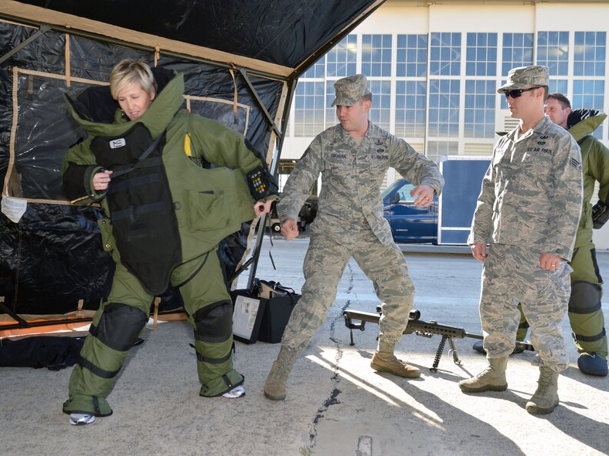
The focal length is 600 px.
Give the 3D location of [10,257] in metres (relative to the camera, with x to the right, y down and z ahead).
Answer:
(-2.53, 0.25, 5.17)

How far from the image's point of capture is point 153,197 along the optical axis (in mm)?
3281

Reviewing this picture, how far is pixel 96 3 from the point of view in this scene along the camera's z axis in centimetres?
434

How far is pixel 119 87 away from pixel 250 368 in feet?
7.54

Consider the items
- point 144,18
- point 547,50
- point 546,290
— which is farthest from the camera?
point 547,50

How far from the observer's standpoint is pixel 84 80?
16.7 ft

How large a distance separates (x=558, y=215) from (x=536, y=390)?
42.0 inches

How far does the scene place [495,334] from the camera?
3866 mm

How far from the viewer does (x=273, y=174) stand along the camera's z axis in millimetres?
6184

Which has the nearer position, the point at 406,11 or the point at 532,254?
the point at 532,254

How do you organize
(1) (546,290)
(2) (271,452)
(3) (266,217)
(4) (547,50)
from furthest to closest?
(4) (547,50)
(3) (266,217)
(1) (546,290)
(2) (271,452)

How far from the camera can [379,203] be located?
4.09 metres

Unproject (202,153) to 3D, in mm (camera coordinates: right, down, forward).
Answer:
(-606, -443, 3545)

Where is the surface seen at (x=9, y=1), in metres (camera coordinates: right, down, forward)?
(-2.10, -1.62, 4.28)

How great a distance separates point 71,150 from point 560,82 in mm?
20293

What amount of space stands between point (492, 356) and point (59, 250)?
3784 mm

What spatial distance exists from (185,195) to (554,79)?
20.0 m

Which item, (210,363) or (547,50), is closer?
(210,363)

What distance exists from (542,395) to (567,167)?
1.36 metres

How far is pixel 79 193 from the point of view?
10.7 feet

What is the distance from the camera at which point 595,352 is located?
14.6 ft

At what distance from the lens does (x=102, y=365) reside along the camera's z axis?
3235 mm

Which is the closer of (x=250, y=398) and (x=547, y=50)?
(x=250, y=398)
